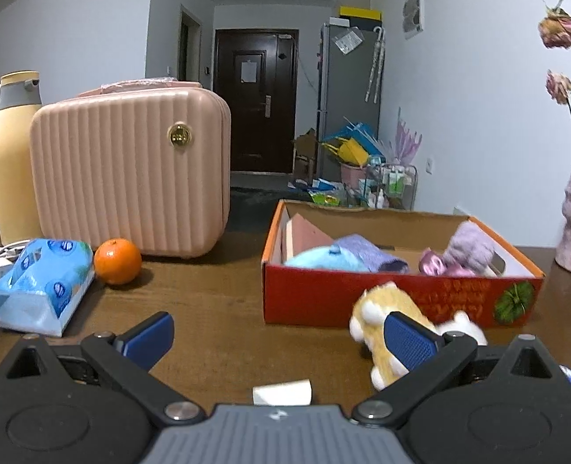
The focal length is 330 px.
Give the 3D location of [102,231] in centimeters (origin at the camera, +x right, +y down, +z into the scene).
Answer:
(-26.1, -0.1, 42.0)

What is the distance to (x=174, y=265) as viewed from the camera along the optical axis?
0.438m

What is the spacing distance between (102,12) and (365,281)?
299.7cm

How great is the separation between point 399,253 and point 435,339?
0.435m

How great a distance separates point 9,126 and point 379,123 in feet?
9.259

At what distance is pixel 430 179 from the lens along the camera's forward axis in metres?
1.729

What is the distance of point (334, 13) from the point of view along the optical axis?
3.620 m

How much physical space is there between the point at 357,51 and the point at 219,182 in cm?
273.4

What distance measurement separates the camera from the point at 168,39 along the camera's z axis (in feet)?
8.468

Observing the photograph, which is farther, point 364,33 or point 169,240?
point 364,33

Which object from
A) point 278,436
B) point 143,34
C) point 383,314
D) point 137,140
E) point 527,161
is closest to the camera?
point 278,436

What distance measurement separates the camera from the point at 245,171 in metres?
4.767

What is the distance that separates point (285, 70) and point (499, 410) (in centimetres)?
475.7

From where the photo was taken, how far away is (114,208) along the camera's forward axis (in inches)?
16.07

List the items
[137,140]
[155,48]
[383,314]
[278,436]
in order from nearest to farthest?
[278,436] < [383,314] < [137,140] < [155,48]

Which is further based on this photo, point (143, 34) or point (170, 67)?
point (170, 67)

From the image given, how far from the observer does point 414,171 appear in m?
1.910

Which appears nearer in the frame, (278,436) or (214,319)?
(278,436)

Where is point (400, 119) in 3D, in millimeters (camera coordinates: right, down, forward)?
(844, -827, 2234)

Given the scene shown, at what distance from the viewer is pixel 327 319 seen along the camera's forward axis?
0.323m

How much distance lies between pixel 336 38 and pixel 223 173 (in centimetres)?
268.6

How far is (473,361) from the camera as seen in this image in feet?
0.272

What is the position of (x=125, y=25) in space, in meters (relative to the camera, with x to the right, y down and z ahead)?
(-1.281, -1.671, 2.061)
